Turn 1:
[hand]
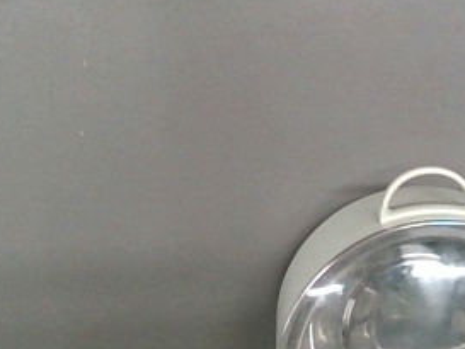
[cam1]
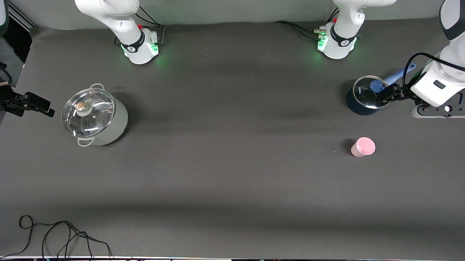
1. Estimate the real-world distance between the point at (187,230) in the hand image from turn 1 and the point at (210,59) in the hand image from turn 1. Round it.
16 cm
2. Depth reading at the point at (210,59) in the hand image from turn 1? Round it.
58 cm
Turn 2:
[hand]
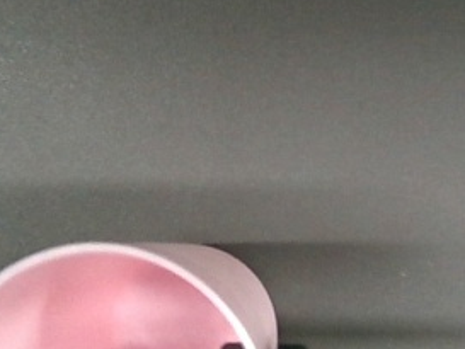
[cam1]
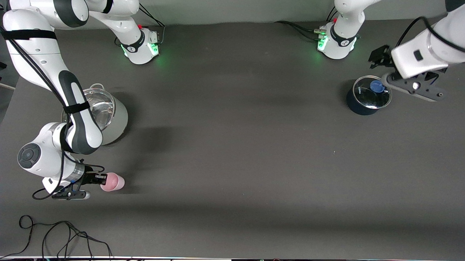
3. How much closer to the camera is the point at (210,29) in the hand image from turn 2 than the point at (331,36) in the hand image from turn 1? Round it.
35 cm
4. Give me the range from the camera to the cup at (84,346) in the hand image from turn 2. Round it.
21 cm
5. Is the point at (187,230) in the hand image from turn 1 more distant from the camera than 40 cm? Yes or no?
yes
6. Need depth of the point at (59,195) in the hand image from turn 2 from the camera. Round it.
23 cm
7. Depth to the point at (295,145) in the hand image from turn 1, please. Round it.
59 cm
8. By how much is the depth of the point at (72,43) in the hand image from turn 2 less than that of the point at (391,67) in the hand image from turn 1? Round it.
34 cm
